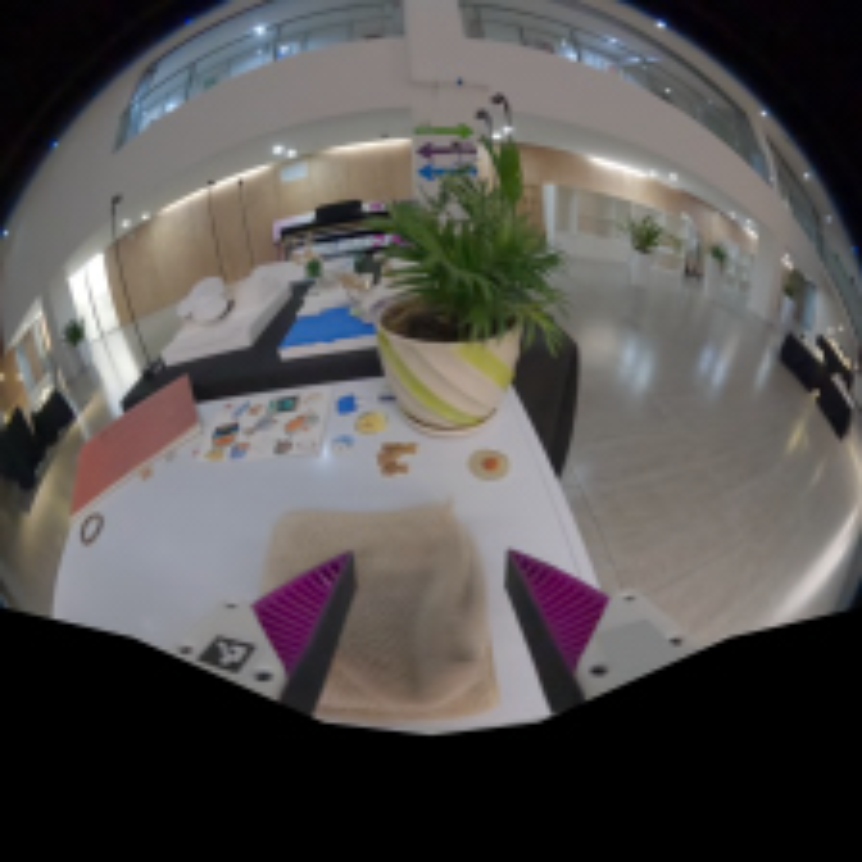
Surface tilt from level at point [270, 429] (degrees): 1
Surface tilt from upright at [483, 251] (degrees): 19
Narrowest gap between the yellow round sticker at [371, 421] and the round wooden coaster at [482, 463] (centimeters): 13.0
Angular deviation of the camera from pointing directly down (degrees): 51
